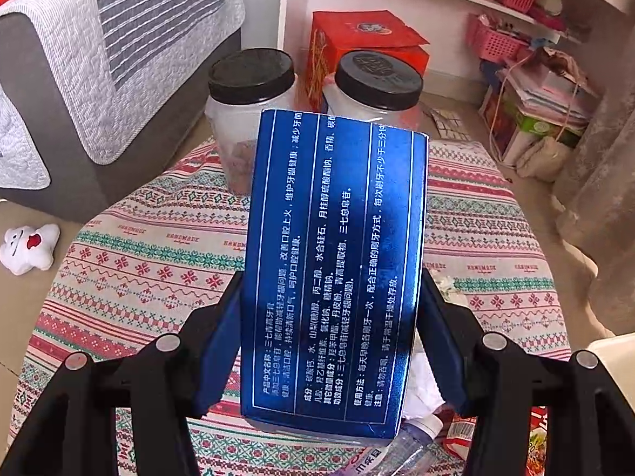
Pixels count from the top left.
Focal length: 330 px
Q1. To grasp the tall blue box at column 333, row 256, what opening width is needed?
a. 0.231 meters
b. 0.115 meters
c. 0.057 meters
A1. c

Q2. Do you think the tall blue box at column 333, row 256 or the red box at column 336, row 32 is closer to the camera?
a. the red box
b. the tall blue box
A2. b

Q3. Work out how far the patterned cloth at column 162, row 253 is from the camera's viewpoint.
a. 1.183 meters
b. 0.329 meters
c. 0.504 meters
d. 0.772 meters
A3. b

